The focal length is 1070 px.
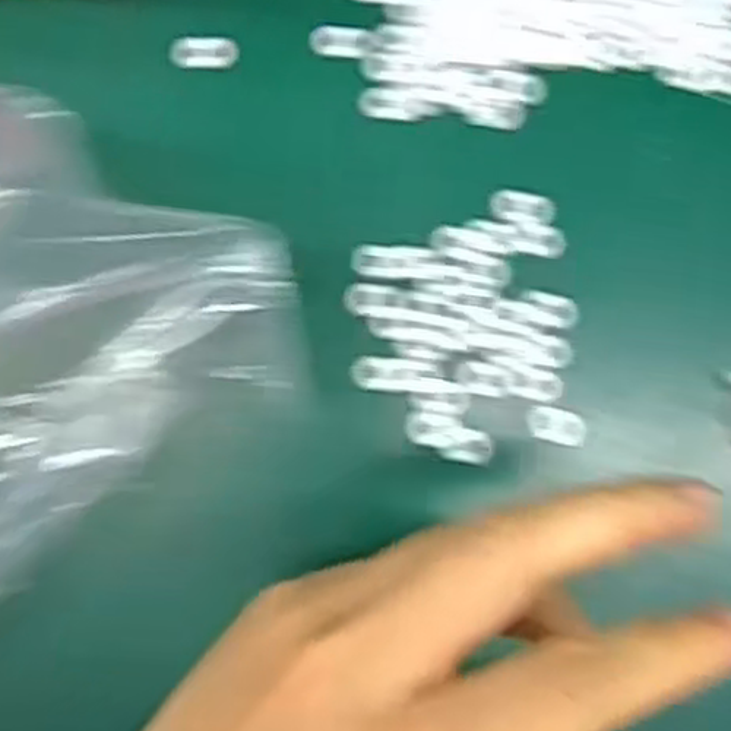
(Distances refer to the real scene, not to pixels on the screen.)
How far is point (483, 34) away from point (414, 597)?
0.192 m

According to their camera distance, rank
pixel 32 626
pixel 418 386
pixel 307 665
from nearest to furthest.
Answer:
pixel 307 665
pixel 418 386
pixel 32 626

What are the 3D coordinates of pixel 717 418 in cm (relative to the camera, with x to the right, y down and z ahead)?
(11.1, 1.5, 35.5)

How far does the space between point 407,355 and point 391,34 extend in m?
0.105

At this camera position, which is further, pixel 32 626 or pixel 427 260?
pixel 32 626

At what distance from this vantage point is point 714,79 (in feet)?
1.138

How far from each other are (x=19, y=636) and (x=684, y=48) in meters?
0.301

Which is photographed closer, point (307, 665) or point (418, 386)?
point (307, 665)

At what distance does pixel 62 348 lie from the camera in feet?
0.808

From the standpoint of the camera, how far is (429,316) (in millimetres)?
341

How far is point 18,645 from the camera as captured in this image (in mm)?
383

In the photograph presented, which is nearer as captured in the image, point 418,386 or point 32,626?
point 418,386

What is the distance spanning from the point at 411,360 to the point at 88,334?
122 millimetres

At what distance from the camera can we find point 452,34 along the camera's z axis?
1.116 feet

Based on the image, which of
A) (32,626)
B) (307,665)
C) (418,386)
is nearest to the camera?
(307,665)

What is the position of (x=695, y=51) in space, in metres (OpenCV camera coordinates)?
(0.108, -0.104, 0.347)

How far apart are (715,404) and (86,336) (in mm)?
209

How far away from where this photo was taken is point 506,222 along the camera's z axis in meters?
0.343

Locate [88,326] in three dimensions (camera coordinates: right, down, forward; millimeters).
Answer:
(-65, -9, 247)

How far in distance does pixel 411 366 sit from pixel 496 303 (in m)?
0.033

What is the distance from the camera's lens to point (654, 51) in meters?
0.346

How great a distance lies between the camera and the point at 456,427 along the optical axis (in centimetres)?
33.9

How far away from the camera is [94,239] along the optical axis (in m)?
0.241
